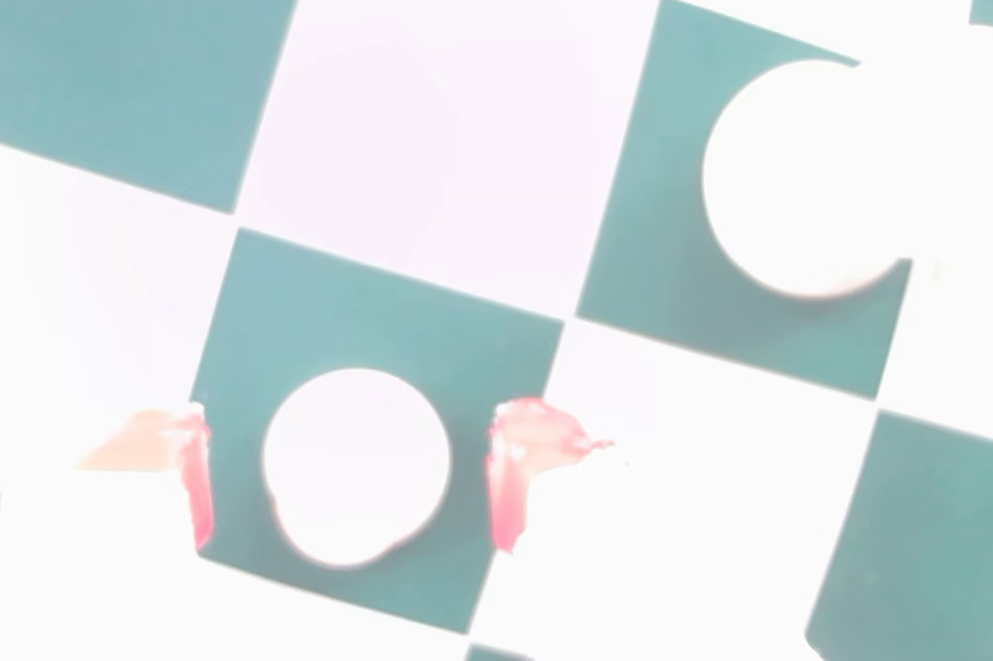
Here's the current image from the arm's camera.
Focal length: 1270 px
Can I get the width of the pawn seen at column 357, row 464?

Roughly 20 millimeters.

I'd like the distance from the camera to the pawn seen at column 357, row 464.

Close to 128 millimeters.

